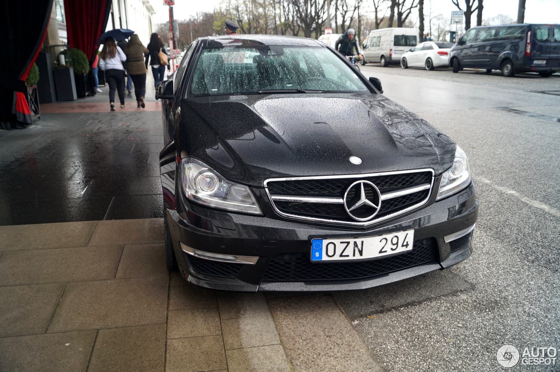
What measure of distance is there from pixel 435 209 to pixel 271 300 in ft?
3.65

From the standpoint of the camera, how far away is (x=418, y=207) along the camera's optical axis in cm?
275

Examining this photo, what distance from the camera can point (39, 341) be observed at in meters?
2.56

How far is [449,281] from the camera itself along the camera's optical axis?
3219 mm

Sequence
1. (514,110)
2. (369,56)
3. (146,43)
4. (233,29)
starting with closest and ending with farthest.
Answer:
(514,110) < (233,29) < (369,56) < (146,43)

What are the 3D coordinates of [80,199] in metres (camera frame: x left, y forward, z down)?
(1.96, 4.87, 0.14)

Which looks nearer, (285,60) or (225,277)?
(225,277)

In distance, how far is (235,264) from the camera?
265cm

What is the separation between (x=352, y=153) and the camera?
275cm

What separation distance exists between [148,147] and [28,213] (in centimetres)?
299

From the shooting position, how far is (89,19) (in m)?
14.0

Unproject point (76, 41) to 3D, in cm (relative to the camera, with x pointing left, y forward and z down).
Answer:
(570, 1386, -406)

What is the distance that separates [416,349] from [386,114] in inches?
64.1

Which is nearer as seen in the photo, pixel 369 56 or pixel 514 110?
pixel 514 110

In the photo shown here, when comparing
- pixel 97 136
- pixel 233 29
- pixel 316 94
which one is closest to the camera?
pixel 316 94

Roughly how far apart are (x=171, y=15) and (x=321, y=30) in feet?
150

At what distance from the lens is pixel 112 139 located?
7.86 m

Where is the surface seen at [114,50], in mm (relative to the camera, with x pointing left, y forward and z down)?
(3590, 10742, -2935)

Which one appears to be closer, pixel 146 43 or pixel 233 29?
pixel 233 29

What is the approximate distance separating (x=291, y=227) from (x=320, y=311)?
0.64m

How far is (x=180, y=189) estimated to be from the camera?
109 inches

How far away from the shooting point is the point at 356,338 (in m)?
2.62

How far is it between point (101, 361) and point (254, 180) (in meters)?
1.16
